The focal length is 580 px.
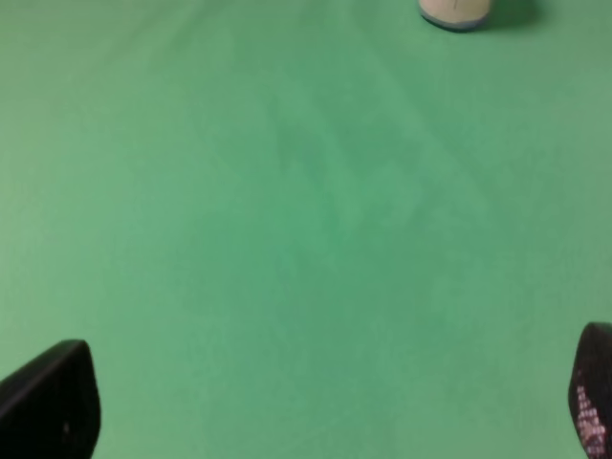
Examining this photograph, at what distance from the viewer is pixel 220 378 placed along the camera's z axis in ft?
1.15

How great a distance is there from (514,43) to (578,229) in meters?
0.18

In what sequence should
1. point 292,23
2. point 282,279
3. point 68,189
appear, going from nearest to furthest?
point 282,279
point 68,189
point 292,23

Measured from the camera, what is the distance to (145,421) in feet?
1.11

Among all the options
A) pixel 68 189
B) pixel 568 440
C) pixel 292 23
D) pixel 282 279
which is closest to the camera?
pixel 568 440

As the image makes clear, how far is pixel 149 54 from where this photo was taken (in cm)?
49.3

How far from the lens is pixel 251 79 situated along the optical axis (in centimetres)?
47.7

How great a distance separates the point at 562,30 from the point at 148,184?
0.37 m

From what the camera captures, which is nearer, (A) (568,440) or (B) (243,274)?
(A) (568,440)

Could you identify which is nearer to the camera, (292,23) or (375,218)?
(375,218)

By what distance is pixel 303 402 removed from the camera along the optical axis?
0.34 meters

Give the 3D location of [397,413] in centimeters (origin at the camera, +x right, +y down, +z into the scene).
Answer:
(5.3, 10.8, 33.7)

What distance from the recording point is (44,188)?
424 millimetres

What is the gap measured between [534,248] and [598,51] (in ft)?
0.68

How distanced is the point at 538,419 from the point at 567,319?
6.7cm

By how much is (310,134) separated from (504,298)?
0.18m

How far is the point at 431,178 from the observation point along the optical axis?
16.67 inches

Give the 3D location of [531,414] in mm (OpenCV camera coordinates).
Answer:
(129, 108, 336)

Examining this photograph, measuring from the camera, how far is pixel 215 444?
0.33 metres

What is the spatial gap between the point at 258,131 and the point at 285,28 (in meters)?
0.12

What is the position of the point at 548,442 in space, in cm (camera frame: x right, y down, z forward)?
(13.6, 12.1, 32.8)

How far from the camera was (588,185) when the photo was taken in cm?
41.7

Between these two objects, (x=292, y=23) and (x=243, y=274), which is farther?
(x=292, y=23)
